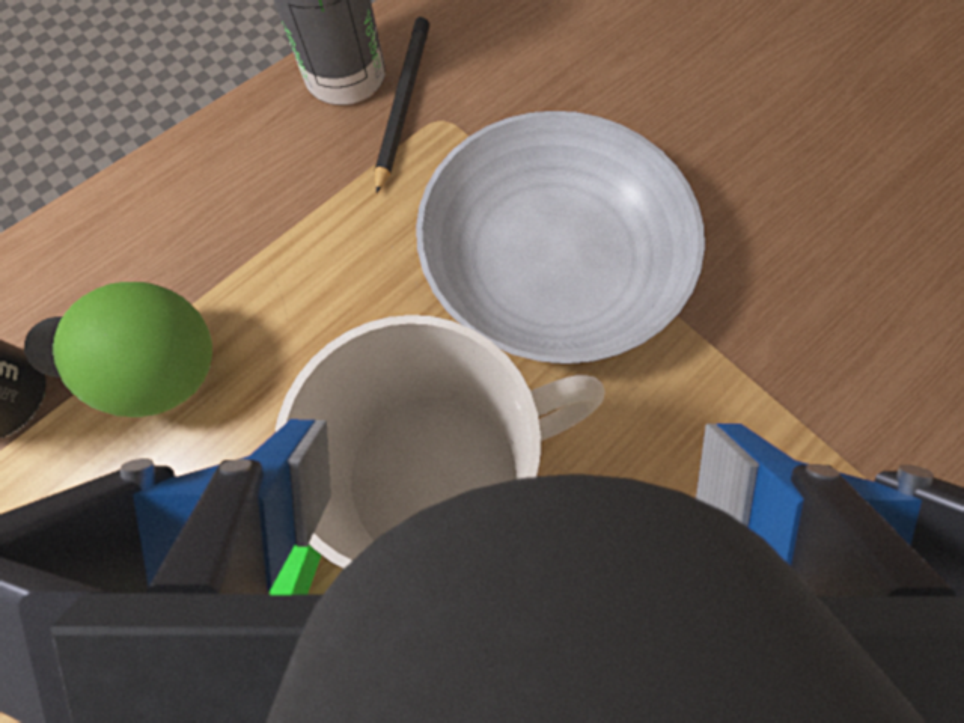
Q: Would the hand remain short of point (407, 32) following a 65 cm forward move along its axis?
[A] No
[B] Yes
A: A
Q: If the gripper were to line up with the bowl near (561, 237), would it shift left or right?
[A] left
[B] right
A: B
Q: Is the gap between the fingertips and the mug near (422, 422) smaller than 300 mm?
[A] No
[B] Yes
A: B
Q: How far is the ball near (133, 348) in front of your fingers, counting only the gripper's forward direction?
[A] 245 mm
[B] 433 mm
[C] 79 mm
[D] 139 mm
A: D
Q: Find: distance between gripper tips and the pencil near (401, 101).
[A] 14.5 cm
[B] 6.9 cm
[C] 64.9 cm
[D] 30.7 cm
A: D
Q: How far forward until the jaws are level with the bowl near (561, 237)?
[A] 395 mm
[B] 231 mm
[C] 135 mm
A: B
